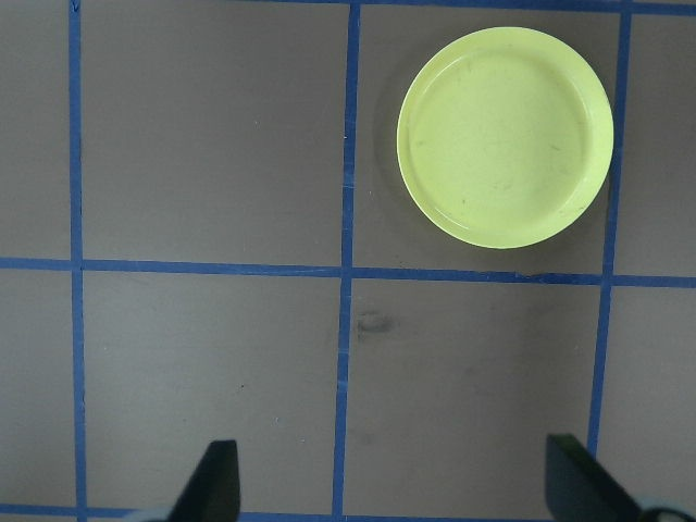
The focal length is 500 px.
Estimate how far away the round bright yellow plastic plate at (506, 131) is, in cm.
41.8
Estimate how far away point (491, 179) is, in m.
0.442
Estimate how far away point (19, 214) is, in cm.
44.9
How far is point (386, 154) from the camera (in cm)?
44.4
